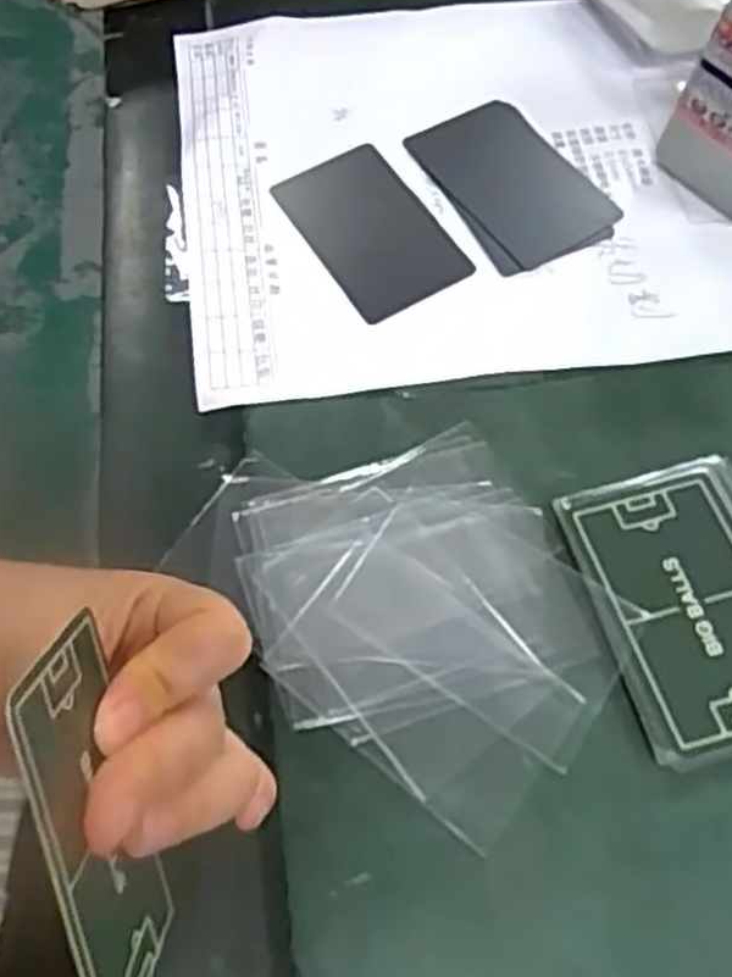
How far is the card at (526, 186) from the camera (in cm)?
40.9
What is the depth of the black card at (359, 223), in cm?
40.7
